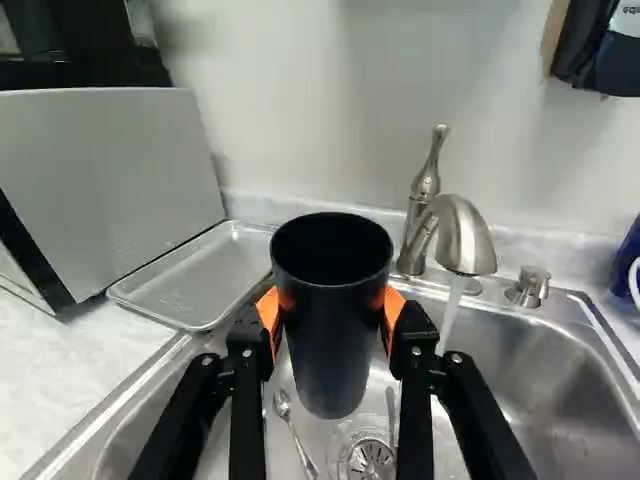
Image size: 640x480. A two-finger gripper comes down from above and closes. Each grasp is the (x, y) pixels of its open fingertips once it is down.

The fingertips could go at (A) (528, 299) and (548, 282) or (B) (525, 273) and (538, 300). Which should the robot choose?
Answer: A

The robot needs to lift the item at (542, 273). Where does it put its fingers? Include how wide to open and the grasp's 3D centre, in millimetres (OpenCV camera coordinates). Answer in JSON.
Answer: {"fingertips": [[500, 278], [559, 295]], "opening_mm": 85, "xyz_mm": [338, 61, 399]}

